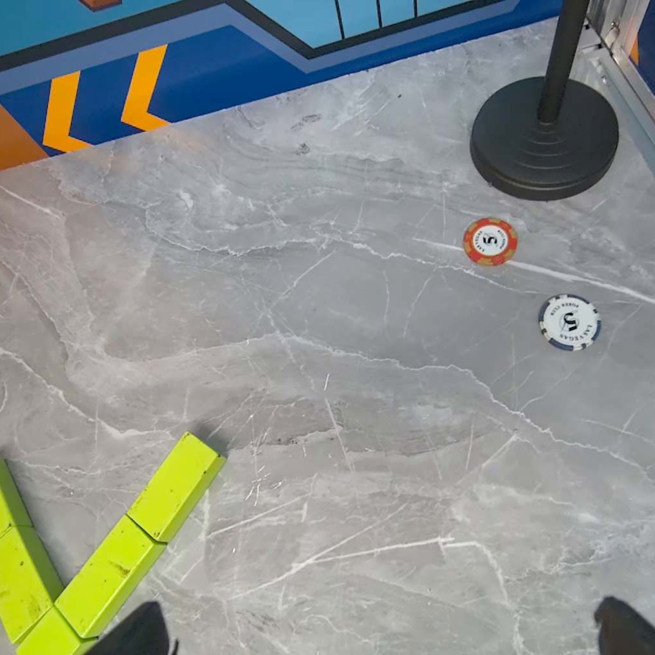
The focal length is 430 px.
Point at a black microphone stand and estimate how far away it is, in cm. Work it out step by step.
Pixel: (543, 141)
Endpoints: (522, 79), (615, 152)
Apparent size = √((615 − 522)² + (152 − 79)²) = 118 px
True size ≈ 10.1 cm
Distance = focal length × true size ÷ apparent size = 430 × 10.1 ÷ 118 = 36.8 cm
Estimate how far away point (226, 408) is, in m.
0.314
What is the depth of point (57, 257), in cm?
39.2
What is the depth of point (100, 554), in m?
0.271
